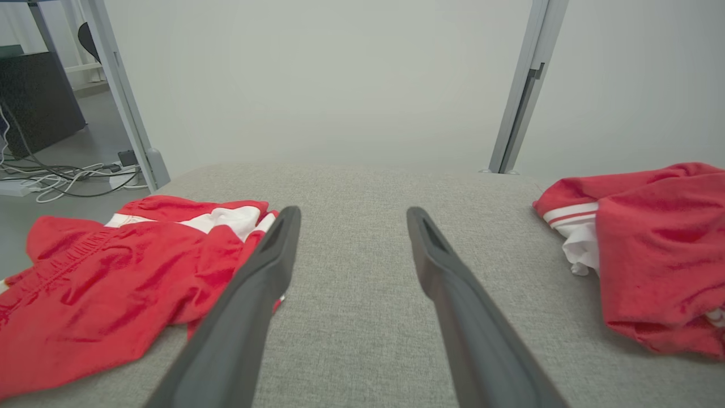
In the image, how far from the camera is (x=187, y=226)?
25.6 centimetres

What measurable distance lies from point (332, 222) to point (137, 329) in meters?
0.183

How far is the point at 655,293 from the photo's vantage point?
168 millimetres

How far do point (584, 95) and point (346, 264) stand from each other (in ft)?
2.275

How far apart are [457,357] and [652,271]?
20.1 cm

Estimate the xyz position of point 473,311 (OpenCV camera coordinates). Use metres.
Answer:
(0.026, 0.027, 0.065)

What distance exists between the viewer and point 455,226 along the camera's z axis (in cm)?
29.8

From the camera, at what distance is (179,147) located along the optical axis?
31.52 inches

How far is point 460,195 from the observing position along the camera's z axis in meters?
0.363

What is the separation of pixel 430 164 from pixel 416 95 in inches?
7.24

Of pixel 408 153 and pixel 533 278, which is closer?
pixel 533 278

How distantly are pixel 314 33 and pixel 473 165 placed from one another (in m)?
0.505

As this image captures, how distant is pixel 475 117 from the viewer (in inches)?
26.19

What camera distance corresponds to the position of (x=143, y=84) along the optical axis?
2.334ft

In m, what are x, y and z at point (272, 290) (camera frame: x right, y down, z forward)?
(-0.025, 0.026, 0.077)

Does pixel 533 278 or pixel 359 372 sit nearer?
pixel 359 372

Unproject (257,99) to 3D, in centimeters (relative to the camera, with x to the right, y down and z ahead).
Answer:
(-26.3, -24.6, 70.1)

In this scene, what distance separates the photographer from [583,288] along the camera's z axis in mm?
228

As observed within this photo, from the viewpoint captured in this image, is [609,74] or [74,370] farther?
[609,74]

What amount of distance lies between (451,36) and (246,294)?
26.32 inches

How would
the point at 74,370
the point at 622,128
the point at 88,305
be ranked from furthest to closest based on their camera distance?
1. the point at 622,128
2. the point at 88,305
3. the point at 74,370

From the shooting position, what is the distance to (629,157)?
0.667m

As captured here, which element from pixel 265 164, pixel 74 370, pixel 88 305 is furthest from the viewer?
pixel 265 164
